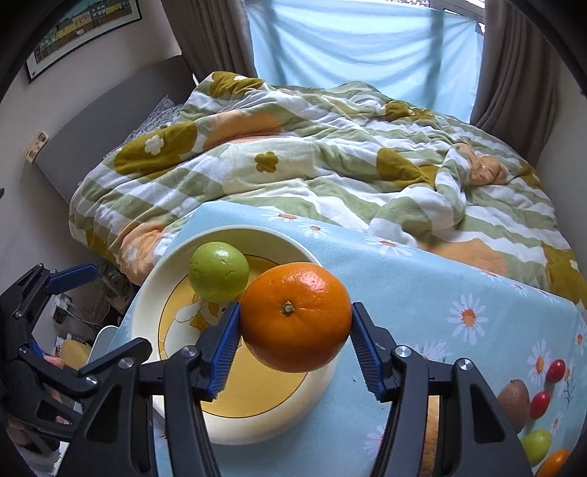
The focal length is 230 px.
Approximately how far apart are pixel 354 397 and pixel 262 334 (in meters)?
0.123

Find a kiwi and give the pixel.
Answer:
(514, 398)

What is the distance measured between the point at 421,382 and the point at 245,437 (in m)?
0.135

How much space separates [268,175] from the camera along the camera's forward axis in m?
0.585

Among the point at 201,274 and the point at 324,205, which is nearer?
the point at 201,274

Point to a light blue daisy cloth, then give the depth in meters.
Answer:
[422,279], 0.203 meters

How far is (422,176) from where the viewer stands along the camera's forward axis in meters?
0.482

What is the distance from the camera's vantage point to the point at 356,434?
136mm

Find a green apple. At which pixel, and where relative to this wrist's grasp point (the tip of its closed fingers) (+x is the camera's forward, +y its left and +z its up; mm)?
[218,270], offset (48, 62, 20)

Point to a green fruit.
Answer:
[536, 446]

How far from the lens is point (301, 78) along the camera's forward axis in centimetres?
108.5

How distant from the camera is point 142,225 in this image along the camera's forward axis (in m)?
0.564

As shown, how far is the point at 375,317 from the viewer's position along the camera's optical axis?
0.191m

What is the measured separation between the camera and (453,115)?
2.916ft

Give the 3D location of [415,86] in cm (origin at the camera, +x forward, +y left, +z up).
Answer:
(86.3, -67.4, 91.5)

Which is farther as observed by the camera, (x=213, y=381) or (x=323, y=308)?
(x=323, y=308)

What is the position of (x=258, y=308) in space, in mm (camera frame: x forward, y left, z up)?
(100, 16, -26)

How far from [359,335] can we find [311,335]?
22 mm

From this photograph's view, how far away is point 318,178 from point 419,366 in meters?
0.541

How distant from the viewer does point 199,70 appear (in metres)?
0.986

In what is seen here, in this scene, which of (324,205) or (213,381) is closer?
(213,381)

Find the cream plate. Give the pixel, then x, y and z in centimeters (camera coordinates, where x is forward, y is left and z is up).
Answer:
(147,312), at (19.2, 15.2, -6.4)
